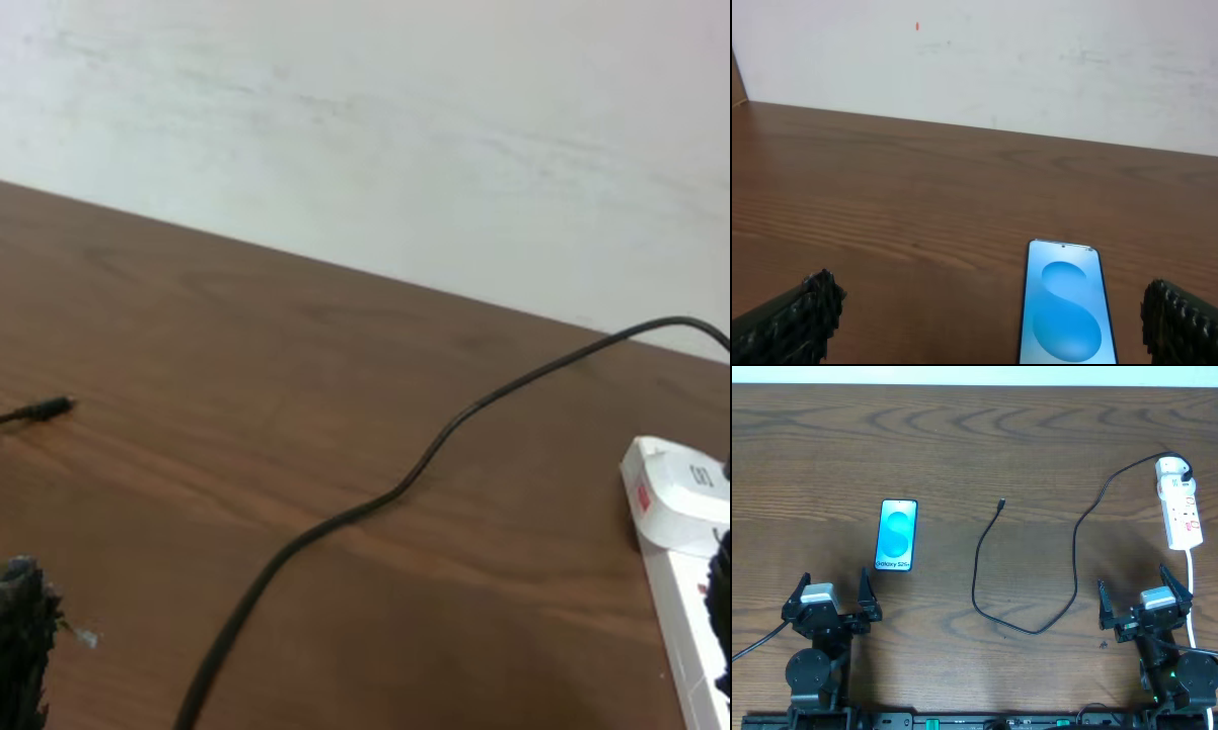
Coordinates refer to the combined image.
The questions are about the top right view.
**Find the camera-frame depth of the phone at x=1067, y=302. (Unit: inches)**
11.1

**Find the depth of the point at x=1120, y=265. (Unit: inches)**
13.2

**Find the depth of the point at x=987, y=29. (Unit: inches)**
21.1

